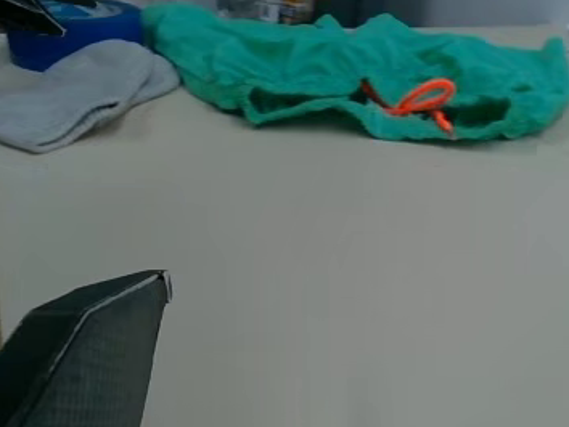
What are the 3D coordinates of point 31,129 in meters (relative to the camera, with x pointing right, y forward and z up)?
(-0.156, 0.415, 0.052)

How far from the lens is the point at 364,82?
494mm

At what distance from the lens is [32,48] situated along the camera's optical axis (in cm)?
51.7

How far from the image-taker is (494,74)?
0.50 metres

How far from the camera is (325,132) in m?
0.49

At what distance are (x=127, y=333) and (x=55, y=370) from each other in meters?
0.02

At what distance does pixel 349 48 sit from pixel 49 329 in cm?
47.7

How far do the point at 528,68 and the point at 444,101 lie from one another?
0.575 feet

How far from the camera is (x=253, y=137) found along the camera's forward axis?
475mm

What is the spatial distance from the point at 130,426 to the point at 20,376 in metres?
0.02

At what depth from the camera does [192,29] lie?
21.87 inches

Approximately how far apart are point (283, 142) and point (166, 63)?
14.1 cm

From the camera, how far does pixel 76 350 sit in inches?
2.83

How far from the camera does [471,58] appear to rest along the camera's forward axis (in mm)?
527

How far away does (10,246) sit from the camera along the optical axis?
0.32 m

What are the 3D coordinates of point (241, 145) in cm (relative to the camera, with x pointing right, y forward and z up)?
(-3.0, 46.0, 4.8)

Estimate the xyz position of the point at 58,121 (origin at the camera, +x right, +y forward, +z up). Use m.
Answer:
(-0.143, 0.426, 0.059)
